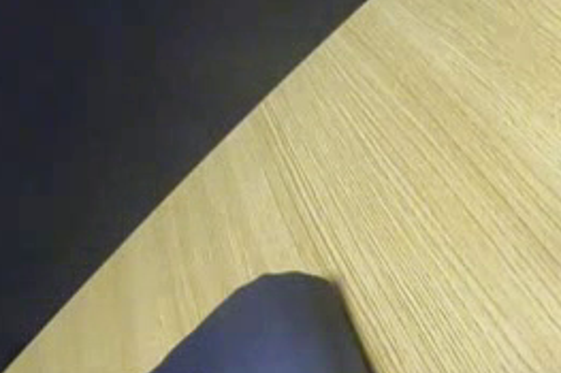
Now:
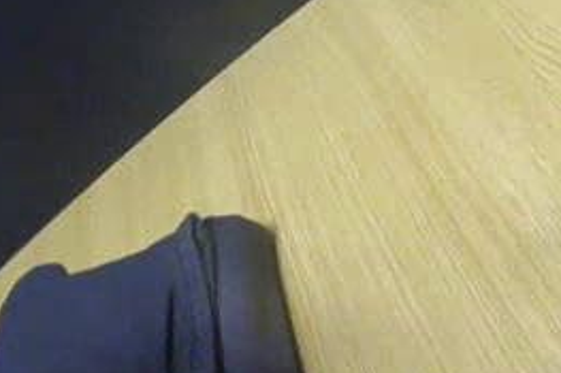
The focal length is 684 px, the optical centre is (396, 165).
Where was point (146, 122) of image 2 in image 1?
[176, 169]
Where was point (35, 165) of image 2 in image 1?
[62, 224]
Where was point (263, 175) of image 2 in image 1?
[318, 220]
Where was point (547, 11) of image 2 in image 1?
out of view
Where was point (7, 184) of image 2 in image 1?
[35, 246]
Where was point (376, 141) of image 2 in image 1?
[446, 173]
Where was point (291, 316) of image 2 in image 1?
[383, 372]
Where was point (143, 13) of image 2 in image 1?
[164, 54]
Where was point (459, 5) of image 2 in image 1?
[509, 18]
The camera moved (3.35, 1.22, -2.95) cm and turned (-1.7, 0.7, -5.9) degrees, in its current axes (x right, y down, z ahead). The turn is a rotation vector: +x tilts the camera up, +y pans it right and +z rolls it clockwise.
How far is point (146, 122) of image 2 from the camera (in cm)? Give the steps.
Same point in image 1: (176, 169)
Lens distortion: too large to triangulate
Estimated depth ≈ 59.1 cm
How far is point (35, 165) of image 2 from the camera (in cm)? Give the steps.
Same point in image 1: (62, 224)
Lens distortion: too large to triangulate
Estimated depth ≈ 57.3 cm
